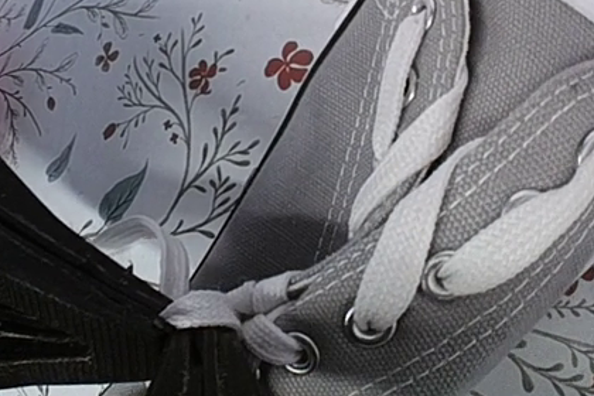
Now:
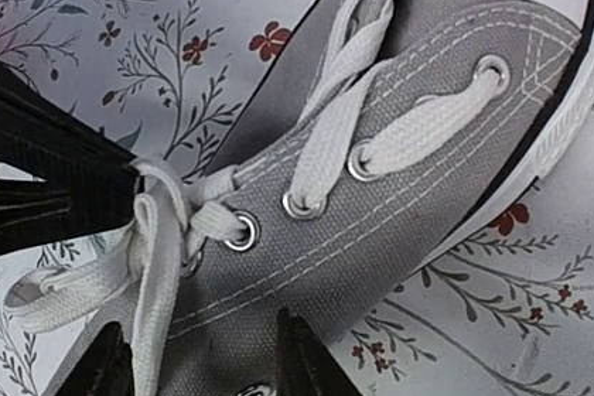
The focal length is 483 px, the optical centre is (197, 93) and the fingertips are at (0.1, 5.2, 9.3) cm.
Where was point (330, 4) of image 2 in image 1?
[366, 31]
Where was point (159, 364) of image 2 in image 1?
out of view
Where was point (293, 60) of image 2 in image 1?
[323, 101]
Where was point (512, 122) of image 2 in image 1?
out of view
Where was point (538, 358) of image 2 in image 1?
out of view
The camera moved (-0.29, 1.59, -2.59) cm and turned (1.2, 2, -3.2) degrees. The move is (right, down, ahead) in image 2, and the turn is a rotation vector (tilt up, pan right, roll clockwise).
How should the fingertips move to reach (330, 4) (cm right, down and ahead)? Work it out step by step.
Same point in image 1: (366, 31)
Lens distortion: small
With the camera's turn undone = (366, 31) rotated by (-1.2, -2, 3.2) degrees = (350, 51)
Shift in y = 51 - 4 = 47 px
Pixels from centre = 51 - 93 = -42 px
Depth = (focal length * move down - pixels from centre * move ahead) / shift = (483 * 1.59 - (-42) * (-2.59)) / 47 = (767.97 - 108.78) / 47 = 659.19 / 47 = 14.0 cm
Right of the camera ~ 4.0 cm
Down from the camera ~ -2.7 cm
From the fingertips = (right, down, depth) - fingertips = (4.0, -2.7, 14.0) - (0.1, 5.2, 9.3) = (3.9, -7.9, 4.7) cm
Between the fingers? no
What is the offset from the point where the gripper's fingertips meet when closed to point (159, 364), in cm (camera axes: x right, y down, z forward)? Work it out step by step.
Same point in image 1: out of view, so can't triangulate
Depth by eye ~ 9.8 cm
Right of the camera ~ -0.9 cm
Down from the camera ~ 6.2 cm
From the fingertips = (right, down, depth) - fingertips = (-0.9, 6.2, 9.8) - (0.1, 5.2, 9.3) = (-1.0, 1.0, 0.5) cm
Between the fingers? maybe
